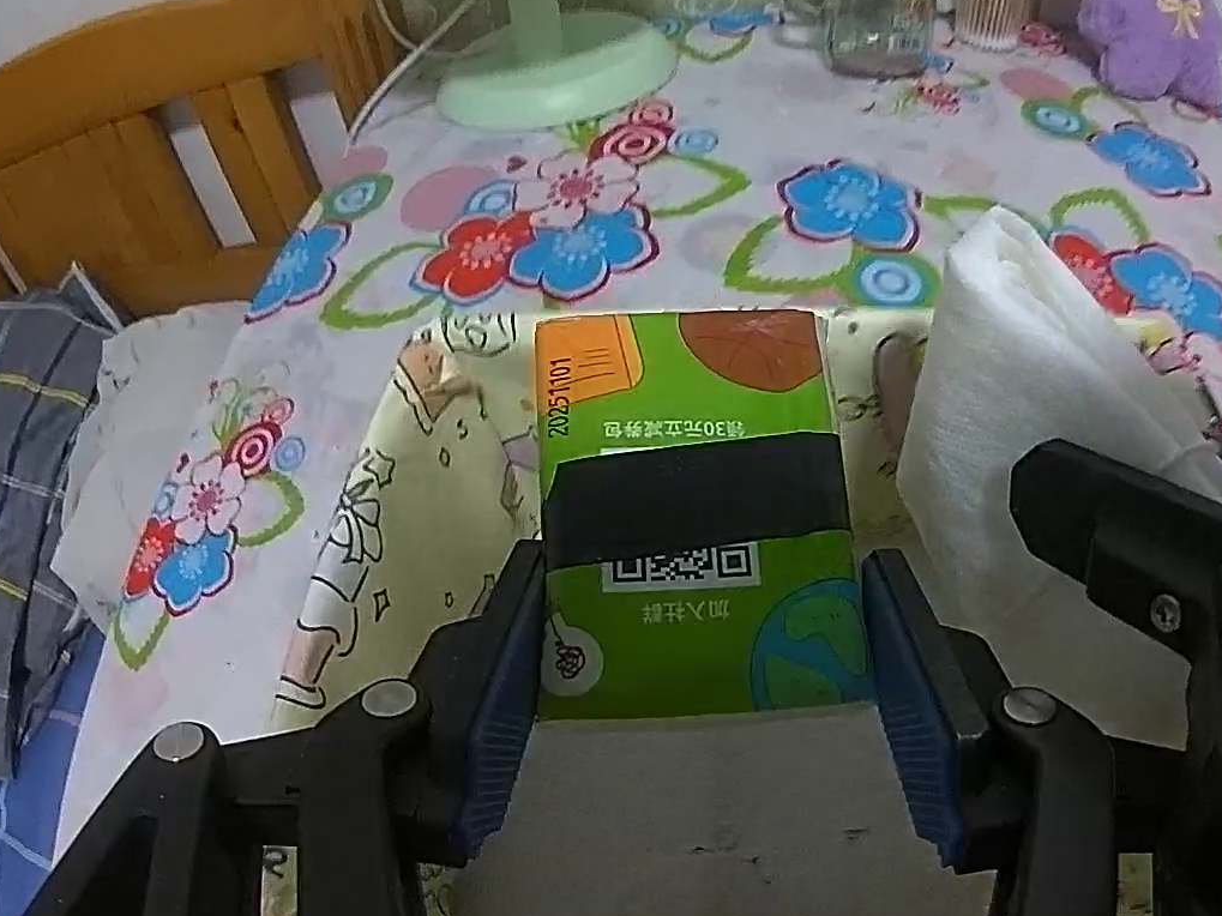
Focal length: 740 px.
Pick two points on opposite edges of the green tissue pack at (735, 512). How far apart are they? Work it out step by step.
Physical size ≈ 4.8 cm
Edge pixels: (542, 518), (847, 509)
Size in the image = √((847 - 542)² + (518 - 509)²) = 305 px
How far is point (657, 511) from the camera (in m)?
0.112
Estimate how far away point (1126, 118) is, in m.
0.440
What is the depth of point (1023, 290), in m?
0.108
